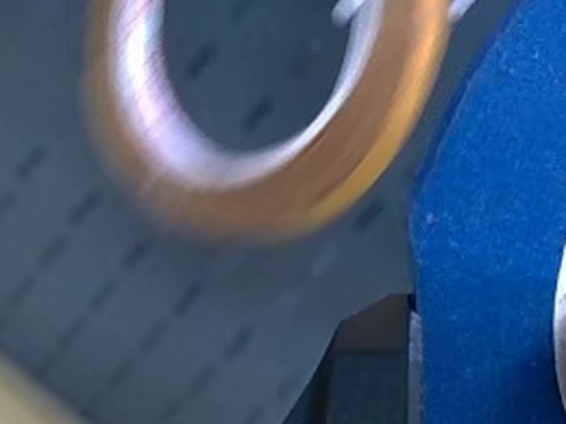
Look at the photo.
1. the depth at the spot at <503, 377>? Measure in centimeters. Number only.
9.4
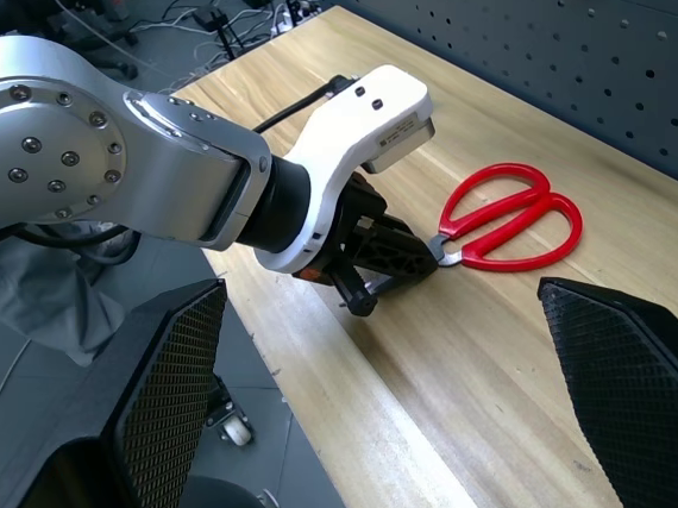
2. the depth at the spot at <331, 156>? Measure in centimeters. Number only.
22.9
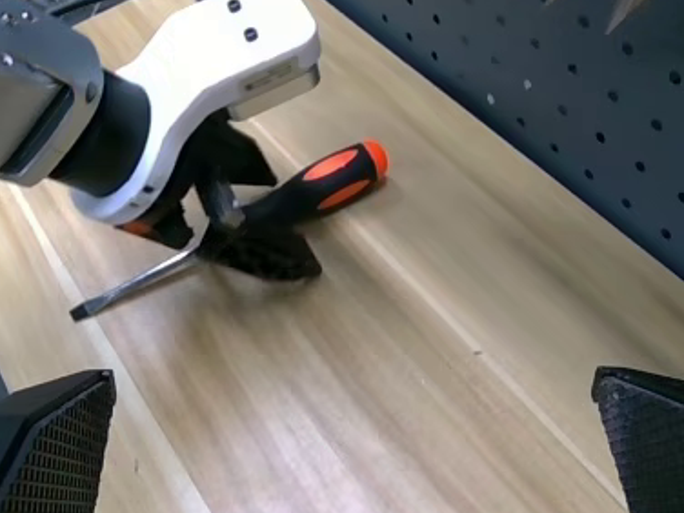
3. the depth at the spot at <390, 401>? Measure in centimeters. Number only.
31.3
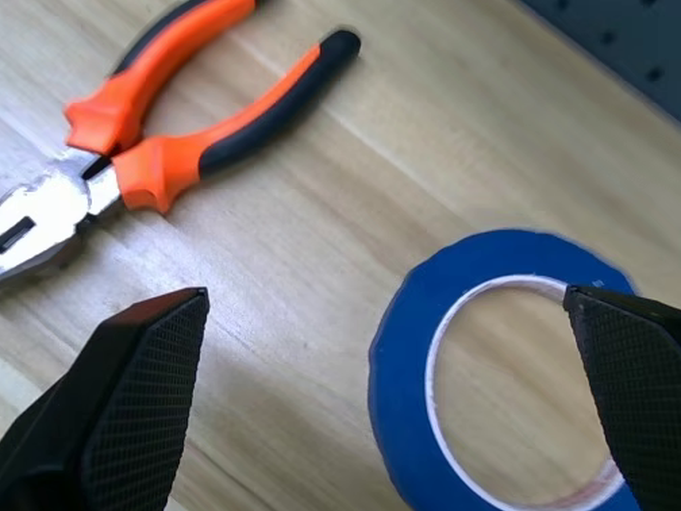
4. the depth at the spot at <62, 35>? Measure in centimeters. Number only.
18.1
